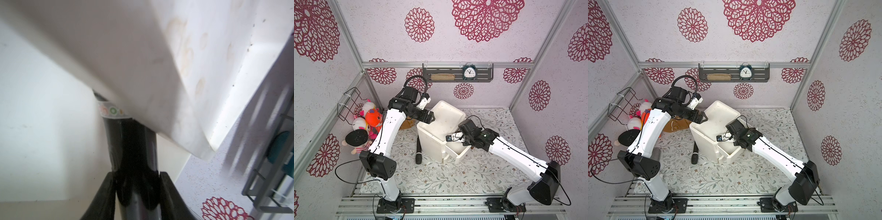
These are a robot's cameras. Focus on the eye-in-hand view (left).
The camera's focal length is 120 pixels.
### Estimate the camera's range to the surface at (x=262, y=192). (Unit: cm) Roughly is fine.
~33 centimetres

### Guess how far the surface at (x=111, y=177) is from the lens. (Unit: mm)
~82 millimetres

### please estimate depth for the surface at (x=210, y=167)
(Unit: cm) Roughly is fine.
~54 centimetres

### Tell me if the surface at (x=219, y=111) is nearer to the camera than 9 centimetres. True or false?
false

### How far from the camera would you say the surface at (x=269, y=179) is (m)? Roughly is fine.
~0.32 metres

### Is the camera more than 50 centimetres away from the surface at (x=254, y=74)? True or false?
false

